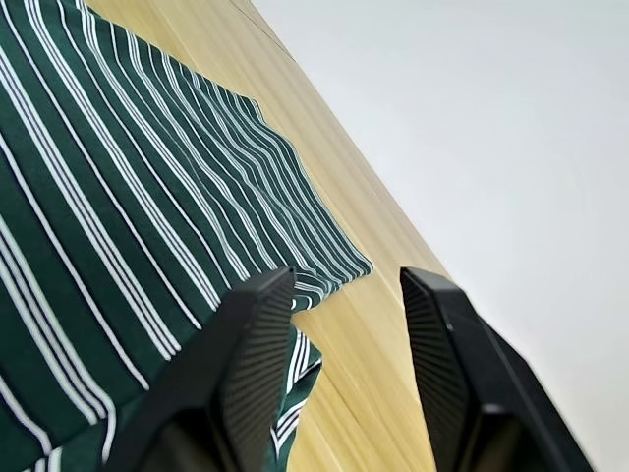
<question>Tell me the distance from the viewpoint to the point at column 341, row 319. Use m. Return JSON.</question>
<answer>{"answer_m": 0.296}</answer>
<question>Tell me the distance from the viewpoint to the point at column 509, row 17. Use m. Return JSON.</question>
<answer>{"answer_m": 0.560}</answer>
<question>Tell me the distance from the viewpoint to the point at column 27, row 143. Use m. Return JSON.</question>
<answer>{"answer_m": 0.145}</answer>
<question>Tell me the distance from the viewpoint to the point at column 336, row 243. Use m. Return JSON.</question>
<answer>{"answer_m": 0.375}</answer>
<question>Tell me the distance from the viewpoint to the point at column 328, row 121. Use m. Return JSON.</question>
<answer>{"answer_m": 0.668}</answer>
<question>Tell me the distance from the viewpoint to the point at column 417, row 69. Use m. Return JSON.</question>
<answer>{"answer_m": 0.632}</answer>
